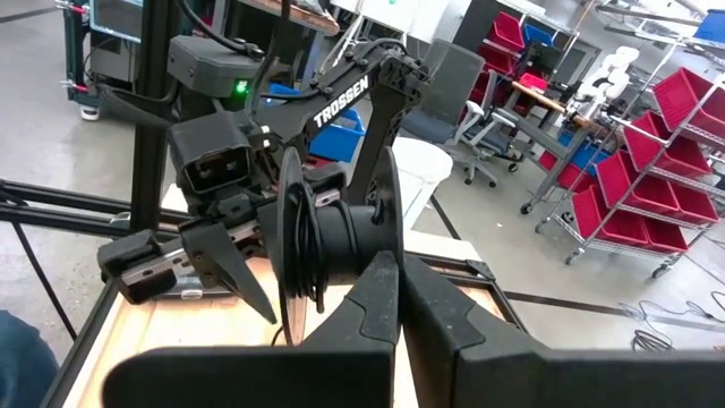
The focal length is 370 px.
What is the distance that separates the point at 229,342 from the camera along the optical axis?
20.39 inches

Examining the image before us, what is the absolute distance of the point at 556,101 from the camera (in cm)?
360.4

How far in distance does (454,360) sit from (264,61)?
0.300 metres

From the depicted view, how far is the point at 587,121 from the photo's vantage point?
10.194 ft

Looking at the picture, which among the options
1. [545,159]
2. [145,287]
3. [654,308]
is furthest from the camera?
[545,159]

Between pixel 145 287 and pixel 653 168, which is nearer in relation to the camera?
pixel 145 287

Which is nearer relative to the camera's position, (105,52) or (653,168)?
(105,52)

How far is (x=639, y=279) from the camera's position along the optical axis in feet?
10.710

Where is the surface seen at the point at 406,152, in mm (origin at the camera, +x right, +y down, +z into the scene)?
(221, -283, 1941)

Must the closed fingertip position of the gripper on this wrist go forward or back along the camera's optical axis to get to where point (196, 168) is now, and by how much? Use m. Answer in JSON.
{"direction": "forward", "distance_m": 0.127}

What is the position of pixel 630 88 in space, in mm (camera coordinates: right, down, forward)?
(2222, -976, 3026)

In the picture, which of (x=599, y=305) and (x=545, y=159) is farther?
(x=545, y=159)

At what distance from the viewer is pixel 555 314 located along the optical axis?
2.339 m

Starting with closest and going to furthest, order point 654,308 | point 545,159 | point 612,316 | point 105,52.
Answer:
point 105,52 → point 612,316 → point 654,308 → point 545,159

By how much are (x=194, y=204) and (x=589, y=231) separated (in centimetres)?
330.6

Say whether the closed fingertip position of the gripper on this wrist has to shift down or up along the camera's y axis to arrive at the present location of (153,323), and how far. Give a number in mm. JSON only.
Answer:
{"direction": "down", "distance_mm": 143}

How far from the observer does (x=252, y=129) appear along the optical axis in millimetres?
312

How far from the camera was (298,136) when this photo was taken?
37.7 cm

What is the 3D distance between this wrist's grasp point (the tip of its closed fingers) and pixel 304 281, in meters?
0.034

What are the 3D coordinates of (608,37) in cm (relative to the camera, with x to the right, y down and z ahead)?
(321.8, -221.0, 476.9)

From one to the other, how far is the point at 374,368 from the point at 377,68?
0.448 m

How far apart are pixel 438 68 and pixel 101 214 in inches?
111.54

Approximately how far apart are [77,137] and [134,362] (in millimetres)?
2554

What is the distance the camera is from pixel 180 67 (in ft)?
0.890

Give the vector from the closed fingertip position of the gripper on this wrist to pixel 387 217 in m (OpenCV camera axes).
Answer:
(-0.003, -0.015, 0.016)

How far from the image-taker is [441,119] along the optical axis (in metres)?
3.080

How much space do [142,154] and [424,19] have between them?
4.887 m
